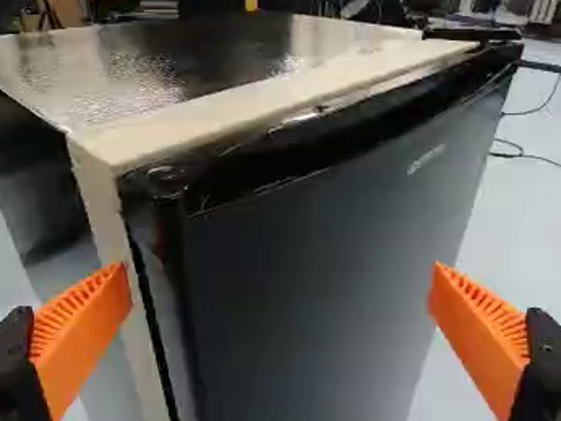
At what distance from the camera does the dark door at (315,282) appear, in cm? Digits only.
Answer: 24.9
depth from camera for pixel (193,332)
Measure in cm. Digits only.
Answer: 18.5
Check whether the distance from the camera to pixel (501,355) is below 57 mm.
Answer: no
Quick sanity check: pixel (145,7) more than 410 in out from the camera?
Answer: no
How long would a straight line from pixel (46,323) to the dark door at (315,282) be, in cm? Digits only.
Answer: 15.2
